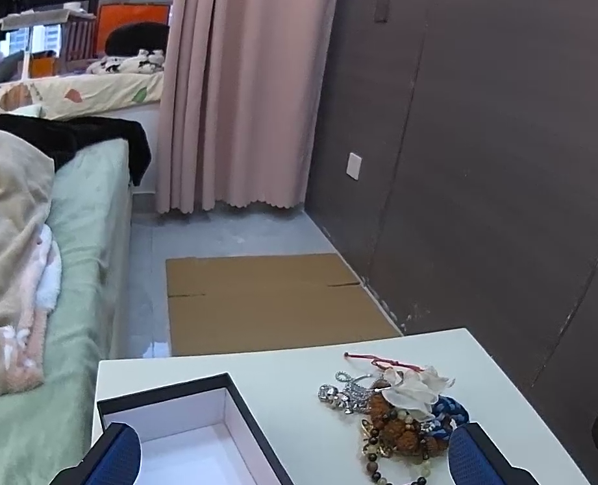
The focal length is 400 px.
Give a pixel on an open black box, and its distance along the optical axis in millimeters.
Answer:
(199, 469), 260 millimeters

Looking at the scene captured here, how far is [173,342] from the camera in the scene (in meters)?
1.022

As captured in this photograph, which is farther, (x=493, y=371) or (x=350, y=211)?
(x=350, y=211)

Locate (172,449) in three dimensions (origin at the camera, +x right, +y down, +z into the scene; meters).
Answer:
(-0.101, 0.160, 0.272)

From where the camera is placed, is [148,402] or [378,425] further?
[378,425]

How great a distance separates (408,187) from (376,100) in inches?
15.01

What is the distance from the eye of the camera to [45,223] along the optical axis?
61.9 cm

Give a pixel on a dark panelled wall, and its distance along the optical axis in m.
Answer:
[549,155], 0.697 m

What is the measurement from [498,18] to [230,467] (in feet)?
3.442

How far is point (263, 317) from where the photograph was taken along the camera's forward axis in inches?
46.28

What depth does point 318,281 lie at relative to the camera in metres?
1.404

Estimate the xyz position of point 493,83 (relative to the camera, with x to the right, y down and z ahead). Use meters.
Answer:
(0.459, -0.401, 0.832)

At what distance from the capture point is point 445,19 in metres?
0.962

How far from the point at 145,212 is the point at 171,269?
0.474m

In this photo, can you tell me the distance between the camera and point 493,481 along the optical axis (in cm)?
7.2

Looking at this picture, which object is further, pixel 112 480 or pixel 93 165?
pixel 93 165

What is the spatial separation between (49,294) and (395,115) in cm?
113.0

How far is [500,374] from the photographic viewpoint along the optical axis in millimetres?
405

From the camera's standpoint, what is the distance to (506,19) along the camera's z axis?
2.501 ft
